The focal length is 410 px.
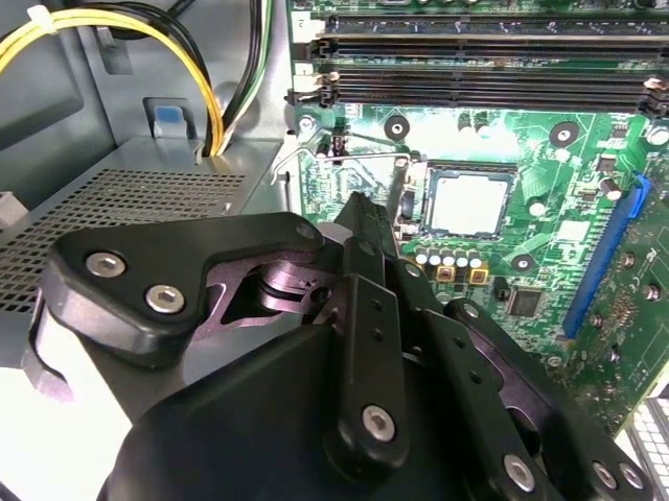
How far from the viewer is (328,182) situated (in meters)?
0.22

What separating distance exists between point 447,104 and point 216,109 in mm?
100

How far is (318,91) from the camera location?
0.585 ft

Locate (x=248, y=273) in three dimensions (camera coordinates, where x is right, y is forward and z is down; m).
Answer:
(-0.023, 0.110, 0.007)

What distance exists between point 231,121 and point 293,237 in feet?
0.36

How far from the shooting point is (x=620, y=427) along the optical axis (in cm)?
19.1

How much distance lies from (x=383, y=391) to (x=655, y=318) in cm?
16.1

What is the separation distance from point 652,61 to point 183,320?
7.73 inches

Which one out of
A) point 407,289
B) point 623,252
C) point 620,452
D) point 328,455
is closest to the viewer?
point 328,455

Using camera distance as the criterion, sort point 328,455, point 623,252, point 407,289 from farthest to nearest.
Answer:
point 623,252
point 407,289
point 328,455

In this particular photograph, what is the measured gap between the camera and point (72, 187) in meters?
0.18

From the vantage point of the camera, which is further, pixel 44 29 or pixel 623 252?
pixel 623 252

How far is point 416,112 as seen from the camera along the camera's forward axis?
7.48 inches

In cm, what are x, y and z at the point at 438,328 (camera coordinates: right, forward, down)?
(2.5, 9.7, 1.9)

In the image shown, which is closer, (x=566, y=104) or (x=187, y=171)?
(x=566, y=104)

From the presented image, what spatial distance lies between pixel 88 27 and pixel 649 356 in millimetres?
296

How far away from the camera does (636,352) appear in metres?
0.18

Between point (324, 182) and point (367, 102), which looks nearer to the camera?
point (367, 102)

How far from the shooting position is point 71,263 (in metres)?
0.07

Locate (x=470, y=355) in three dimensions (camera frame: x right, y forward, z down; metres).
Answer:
(0.030, 0.091, 0.024)

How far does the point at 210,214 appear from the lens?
16.2 cm

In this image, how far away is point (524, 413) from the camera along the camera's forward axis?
9.9cm

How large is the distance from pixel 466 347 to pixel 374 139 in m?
0.13
